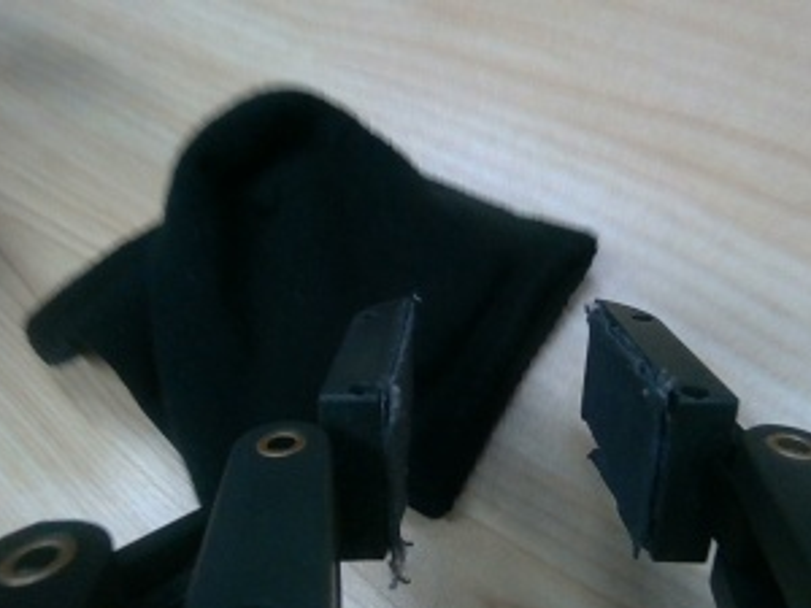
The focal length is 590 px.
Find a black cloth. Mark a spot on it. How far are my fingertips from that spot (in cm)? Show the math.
Where the fingertips would meet: at (488, 358), depth: about 11.2 cm
Black cloth: at (309, 231), depth: about 13.8 cm
Forward = object depth - fingertip depth = 13.8 - 11.2 = 2.6 cm
Right of the fingertips: about -4.0 cm
Down from the fingertips: about -2.8 cm
Straight-line distance = sqrt(forward^2 + right^2 + down^2) = sqrt(2.6^2 + (-4.0)^2 + (-2.8)^2) = 5.5 cm
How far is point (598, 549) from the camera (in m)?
0.115
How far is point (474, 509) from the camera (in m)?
0.121
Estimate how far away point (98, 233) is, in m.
0.170
